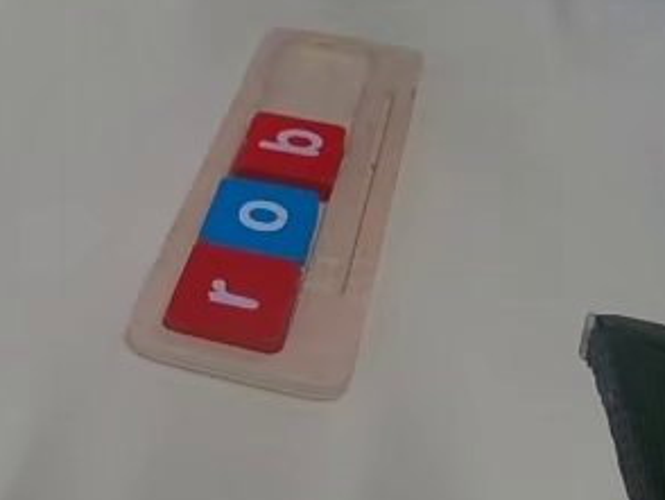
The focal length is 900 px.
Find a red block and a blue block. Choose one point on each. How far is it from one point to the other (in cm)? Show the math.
Red block: pixel (234, 297), depth ~ 21.2 cm
Blue block: pixel (268, 218), depth ~ 23.2 cm
Gap in the image plane ~ 2.2 cm
Depth gap = 23.2 - 21.2 = 2.0 cm
Straight-line distance = sqrt(gap in the image plane**2 + depth gap**2) = sqrt(2.2**2 + 2.0**2) = 3.0 cm
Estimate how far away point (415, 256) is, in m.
0.234
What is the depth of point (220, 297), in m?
0.212
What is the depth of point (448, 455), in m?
0.189
